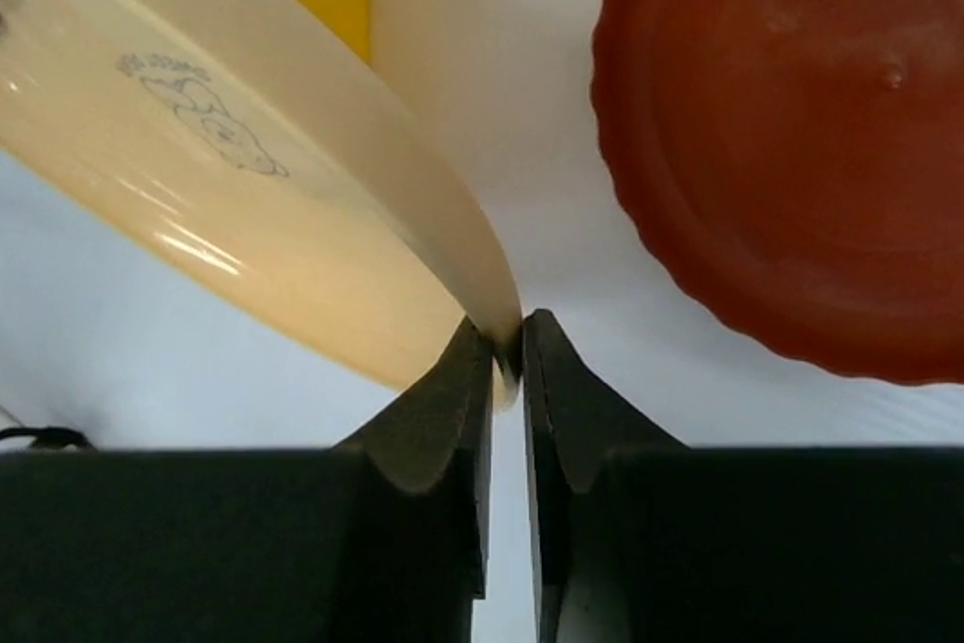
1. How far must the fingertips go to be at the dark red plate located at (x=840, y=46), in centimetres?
13.3 centimetres
